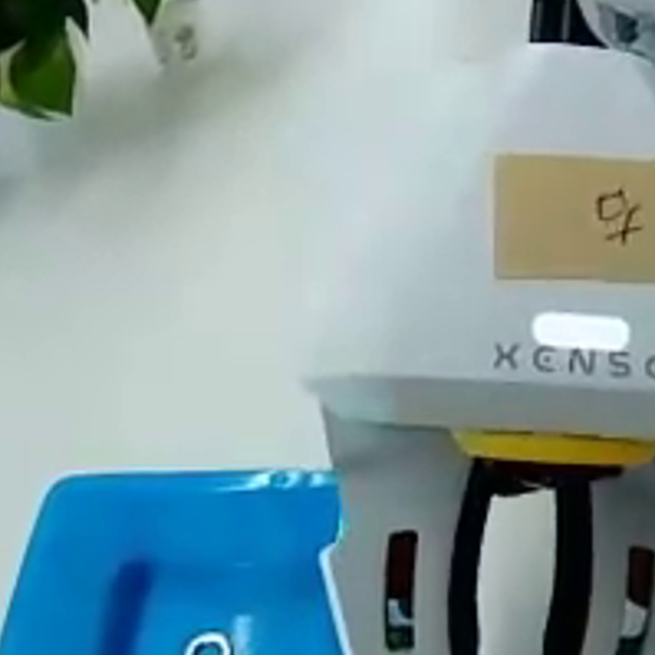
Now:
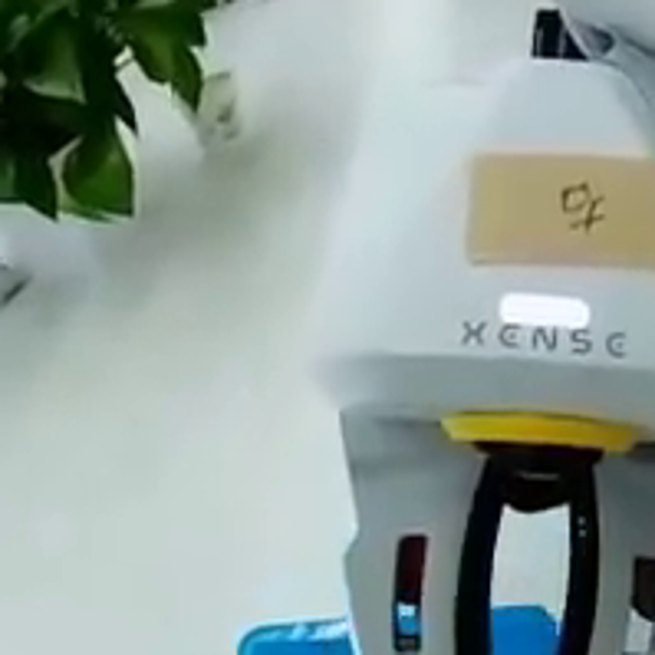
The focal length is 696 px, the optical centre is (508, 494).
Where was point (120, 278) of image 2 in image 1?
[58, 178]
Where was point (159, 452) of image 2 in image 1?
[48, 333]
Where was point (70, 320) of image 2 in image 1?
[1, 215]
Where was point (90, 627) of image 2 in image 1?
out of view
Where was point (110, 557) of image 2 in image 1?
out of view
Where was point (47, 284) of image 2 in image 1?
out of view
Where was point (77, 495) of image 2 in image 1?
out of view
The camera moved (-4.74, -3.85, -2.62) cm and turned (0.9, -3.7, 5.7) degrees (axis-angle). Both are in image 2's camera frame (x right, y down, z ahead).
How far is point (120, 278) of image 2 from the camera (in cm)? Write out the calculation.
Same point in image 1: (58, 178)
Lens distortion: too large to triangulate
Depth ≈ 51.5 cm
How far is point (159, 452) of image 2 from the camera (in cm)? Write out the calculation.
Same point in image 1: (48, 333)
Lens distortion: too large to triangulate
Depth ≈ 38.5 cm
